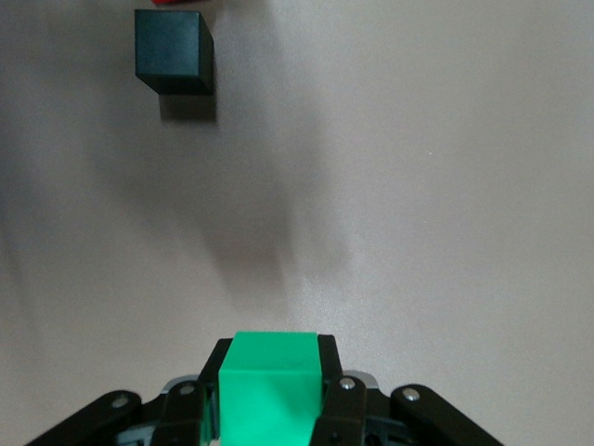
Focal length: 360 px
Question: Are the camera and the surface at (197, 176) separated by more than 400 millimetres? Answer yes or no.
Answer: no

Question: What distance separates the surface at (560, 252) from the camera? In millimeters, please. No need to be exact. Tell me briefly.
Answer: That's 237 millimetres.

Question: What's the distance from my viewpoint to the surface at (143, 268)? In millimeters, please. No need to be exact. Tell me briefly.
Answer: Looks like 230 millimetres.

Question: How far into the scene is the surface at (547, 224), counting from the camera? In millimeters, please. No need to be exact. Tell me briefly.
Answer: It's about 236 millimetres away.

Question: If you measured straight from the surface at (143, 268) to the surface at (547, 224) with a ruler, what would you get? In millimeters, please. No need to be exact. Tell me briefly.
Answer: Roughly 266 millimetres.

